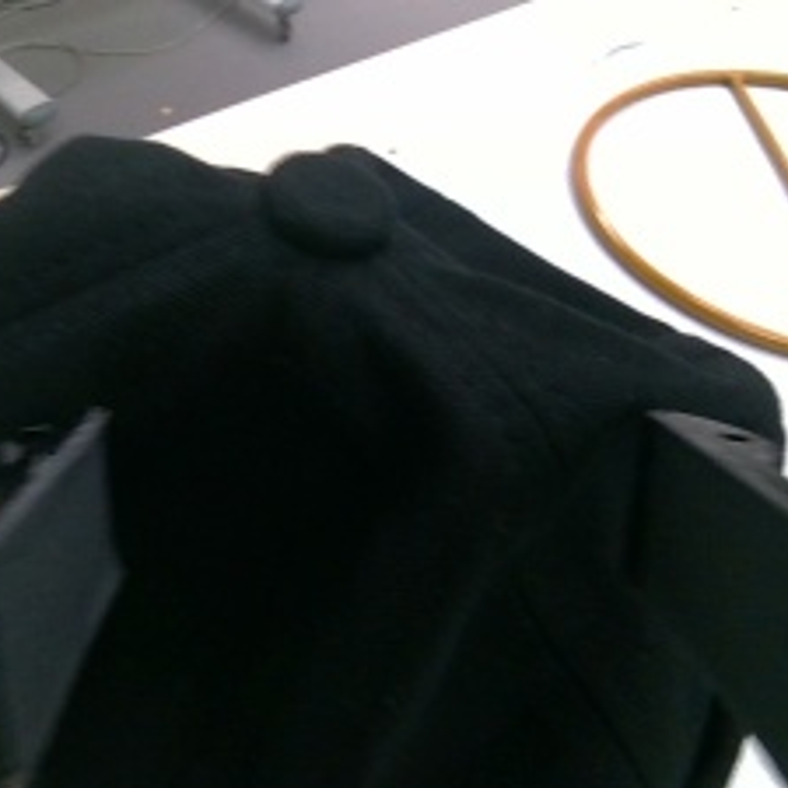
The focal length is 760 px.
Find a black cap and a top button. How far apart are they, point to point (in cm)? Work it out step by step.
Black cap: pixel (386, 670), depth ≈ 9.1 cm
Top button: pixel (327, 201), depth ≈ 8.9 cm
Offset in the image plane ≈ 5.6 cm
Depth offset = 9.1 - 8.9 = 0.2 cm
Distance = sqrt(offset in the image plane^2 + depth offset^2) = sqrt(5.6^2 + 0.2^2) = 5.6 cm
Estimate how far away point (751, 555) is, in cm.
7.3
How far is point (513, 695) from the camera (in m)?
0.106
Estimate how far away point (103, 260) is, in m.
0.096
